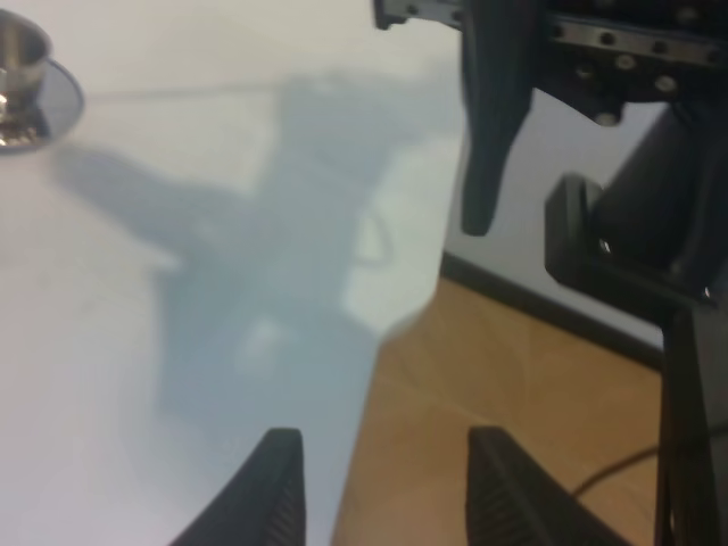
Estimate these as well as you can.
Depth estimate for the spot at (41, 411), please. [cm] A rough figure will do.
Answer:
In this image, the depth of the spot at (41, 411) is roughly 26cm.
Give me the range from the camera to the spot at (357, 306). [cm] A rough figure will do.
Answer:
The spot at (357, 306) sits 35cm from the camera.
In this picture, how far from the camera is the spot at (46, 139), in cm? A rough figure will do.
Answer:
In this image, the depth of the spot at (46, 139) is roughly 35cm.
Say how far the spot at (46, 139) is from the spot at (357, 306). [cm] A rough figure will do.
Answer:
The actual distance between the spot at (46, 139) and the spot at (357, 306) is close to 18cm.
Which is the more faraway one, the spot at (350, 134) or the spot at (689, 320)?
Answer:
Of the two, the spot at (350, 134) and the spot at (689, 320), the farther is the spot at (350, 134).
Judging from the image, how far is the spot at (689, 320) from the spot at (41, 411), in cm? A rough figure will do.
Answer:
A straight line from the spot at (689, 320) to the spot at (41, 411) would be 28cm long.
